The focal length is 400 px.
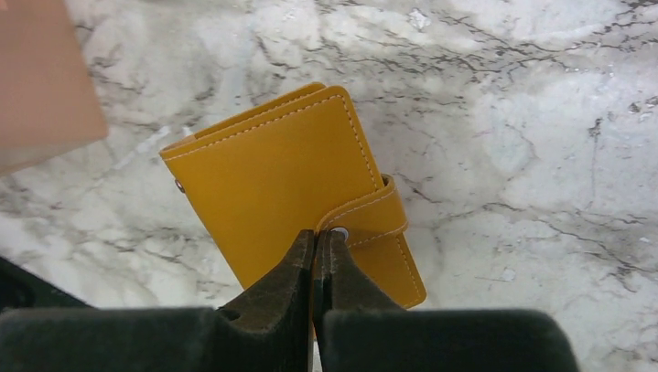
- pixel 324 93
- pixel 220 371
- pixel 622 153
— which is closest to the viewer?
pixel 220 371

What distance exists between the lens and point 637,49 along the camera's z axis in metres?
0.169

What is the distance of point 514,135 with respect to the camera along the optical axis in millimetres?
193

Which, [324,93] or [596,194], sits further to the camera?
[596,194]

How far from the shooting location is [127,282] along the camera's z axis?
31.5cm

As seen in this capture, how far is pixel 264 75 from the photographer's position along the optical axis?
0.772ft

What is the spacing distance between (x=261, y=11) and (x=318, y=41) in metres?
0.039

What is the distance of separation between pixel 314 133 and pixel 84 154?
0.241m

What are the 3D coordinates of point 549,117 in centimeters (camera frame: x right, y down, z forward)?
(10.6, -3.3, 18.6)

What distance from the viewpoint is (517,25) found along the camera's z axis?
18.3cm

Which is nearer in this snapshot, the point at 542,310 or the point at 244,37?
the point at 542,310

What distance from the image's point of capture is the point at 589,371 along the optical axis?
20.3 centimetres

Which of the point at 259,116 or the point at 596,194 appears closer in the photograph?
the point at 259,116

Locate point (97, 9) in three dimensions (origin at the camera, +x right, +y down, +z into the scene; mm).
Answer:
(-156, -119, 269)

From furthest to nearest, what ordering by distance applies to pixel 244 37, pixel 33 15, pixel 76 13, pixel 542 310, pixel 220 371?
pixel 76 13 > pixel 33 15 > pixel 244 37 > pixel 542 310 > pixel 220 371

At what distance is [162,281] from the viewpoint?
0.301 metres

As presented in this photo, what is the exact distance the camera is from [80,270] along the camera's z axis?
0.333 meters

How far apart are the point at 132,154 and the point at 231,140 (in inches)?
6.89

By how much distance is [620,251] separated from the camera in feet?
0.613

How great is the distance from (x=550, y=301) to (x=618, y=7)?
14.3 centimetres

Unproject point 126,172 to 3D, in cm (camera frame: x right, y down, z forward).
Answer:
(-14.7, -1.0, 29.1)

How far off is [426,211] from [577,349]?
107 millimetres

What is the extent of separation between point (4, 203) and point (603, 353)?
18.04 inches
